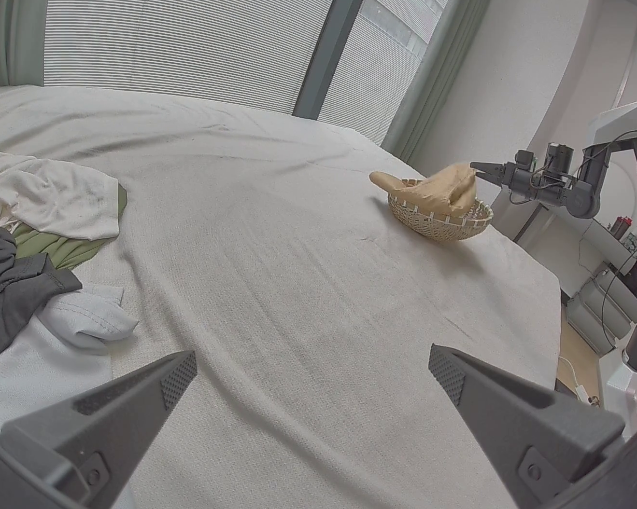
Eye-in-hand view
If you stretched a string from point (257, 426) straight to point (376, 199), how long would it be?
578 mm or so.

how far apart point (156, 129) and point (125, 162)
The distance is about 202 mm.

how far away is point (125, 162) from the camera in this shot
Estimated at 353 mm.

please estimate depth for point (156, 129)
Somewhere near 489 mm.

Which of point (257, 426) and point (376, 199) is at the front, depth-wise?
It looks like point (257, 426) is nearer.

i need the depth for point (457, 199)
The camera is 481 mm from point (457, 199).

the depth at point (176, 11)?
652 mm.

